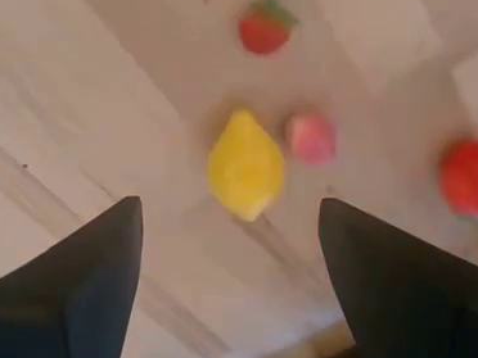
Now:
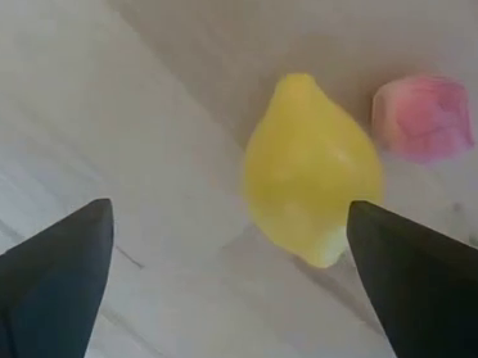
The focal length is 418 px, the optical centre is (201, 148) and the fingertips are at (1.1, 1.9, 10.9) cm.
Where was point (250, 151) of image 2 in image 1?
[212, 153]
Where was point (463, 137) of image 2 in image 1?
[331, 152]
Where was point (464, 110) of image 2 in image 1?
[332, 138]
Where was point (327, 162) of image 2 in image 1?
[257, 163]
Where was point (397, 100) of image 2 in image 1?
[298, 129]
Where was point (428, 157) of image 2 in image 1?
[313, 160]
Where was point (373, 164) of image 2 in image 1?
[281, 166]
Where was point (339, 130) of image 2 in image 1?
[265, 145]
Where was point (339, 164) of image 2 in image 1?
[264, 165]
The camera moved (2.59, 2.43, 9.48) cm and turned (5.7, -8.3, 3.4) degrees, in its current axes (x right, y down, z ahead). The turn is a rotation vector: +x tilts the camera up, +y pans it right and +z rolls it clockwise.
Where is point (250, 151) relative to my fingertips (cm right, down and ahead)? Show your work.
Same point in image 1: (212, 153)
Lens distortion: small
Corrected for the turn = (212, 153) rotated by (-5.7, 8.3, -3.4) degrees = (275, 193)
Shift in y = 193 - 151 = 42 px
Pixels from centre = 193 - 148 = 45 px
Depth = (focal length * move down - pixels from centre * move ahead) / shift = (418 * 2.43 - 45 * 9.48) / 42 = (1015.74 - 426.6) / 42 = 589.14 / 42 = 14.0 cm
Right of the camera = (x - centre x) * depth / focal length = (250 - 201) * 14.0 / 418 = 1.6 cm
Down from the camera = (y - centre y) * depth / focal length = (151 - 148) * 14.0 / 418 = 0.1 cm
Offset = (right, down, depth) - fingertips = (1.6, 0.1, 14.0) - (1.1, 1.9, 10.9) = (0.5, -1.8, 3.1) cm
Would the fingertips close on that exact spot? no
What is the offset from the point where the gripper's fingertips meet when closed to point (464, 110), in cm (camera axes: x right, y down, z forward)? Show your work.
Same point in image 1: (332, 138)
Lens distortion: small
Corrected for the turn = (332, 138) rotated by (-5.7, 8.3, -3.4) degrees = (403, 170)
Shift in x = 403 - 464 = -61 px
Pixels from centre = 403 - 201 = 202 px
Depth = (focal length * move right - pixels from centre * move ahead) / shift = (418 * 2.59 - 202 * 9.48) / (-61) = (1082.62 - 1914.96) / (-61) = -832.34 / (-61) = 13.6 cm
Right of the camera = (x - centre x) * depth / focal length = (464 - 201) * 13.6 / 418 = 8.6 cm
Down from the camera = (y - centre y) * depth / focal length = (110 - 148) * 13.6 / 418 = -1.2 cm
Offset = (right, down, depth) - fingertips = (8.6, -1.2, 13.6) - (1.1, 1.9, 10.9) = (7.5, -3.1, 2.7) cm
Would the fingertips close on that exact spot? no
